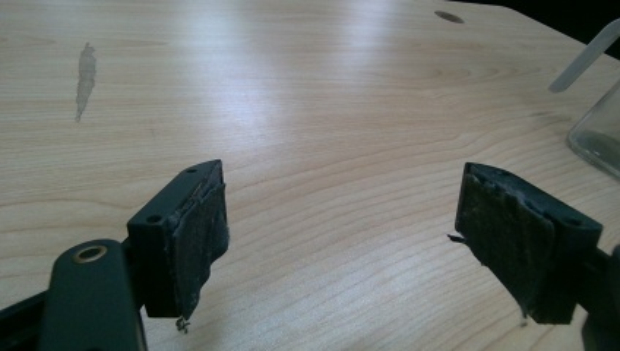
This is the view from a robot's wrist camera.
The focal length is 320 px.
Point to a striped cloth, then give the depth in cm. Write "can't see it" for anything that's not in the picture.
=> can't see it
